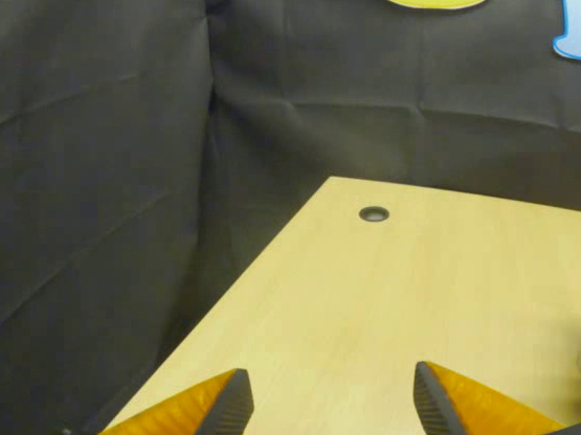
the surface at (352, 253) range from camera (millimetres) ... 518
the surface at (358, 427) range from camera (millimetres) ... 252
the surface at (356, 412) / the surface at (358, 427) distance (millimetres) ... 19
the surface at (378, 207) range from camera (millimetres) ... 648
